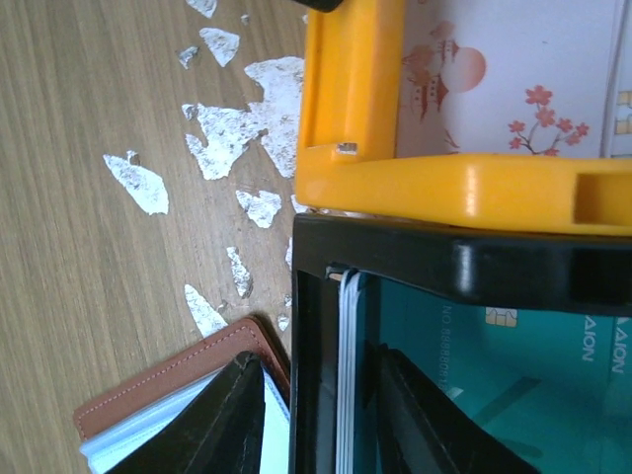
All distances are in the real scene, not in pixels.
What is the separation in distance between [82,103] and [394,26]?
0.137m

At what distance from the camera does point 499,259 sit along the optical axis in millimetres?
52

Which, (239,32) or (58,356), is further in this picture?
(58,356)

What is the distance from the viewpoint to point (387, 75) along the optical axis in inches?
3.58

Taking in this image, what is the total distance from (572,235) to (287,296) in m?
0.105

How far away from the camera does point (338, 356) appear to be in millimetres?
85

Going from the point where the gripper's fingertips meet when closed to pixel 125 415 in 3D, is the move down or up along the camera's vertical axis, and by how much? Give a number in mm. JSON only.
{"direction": "down", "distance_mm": 41}

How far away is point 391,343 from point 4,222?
185 millimetres

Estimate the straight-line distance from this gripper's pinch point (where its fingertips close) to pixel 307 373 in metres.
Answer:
0.005

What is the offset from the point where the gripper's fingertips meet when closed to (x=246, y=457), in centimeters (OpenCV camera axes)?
(-1.6, 1.4, -1.3)

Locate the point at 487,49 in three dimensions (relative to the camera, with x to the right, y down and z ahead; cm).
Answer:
(4.9, -5.4, 11.0)

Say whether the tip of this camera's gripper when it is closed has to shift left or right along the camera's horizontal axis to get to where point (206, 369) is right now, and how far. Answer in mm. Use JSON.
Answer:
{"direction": "left", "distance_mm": 43}

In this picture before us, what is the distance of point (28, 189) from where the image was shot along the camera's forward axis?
172 mm

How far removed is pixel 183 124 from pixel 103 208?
0.051 m

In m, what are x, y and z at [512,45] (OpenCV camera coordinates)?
(0.055, -0.054, 0.107)

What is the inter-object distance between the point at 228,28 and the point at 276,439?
0.152m

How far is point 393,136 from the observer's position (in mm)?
95

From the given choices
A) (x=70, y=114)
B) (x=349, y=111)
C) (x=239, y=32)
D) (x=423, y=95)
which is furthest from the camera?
(x=70, y=114)

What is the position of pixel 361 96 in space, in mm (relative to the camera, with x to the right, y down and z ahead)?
(10, -32, 88)

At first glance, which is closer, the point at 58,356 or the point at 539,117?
the point at 539,117

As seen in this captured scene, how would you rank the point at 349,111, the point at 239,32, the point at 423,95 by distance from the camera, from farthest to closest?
the point at 239,32 > the point at 423,95 > the point at 349,111

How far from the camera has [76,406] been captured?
0.174 m

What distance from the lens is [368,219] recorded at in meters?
0.076

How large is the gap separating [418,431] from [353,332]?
0.023m

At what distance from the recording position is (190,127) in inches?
5.87

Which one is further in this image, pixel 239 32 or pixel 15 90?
pixel 15 90

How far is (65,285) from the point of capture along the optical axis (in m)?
0.171
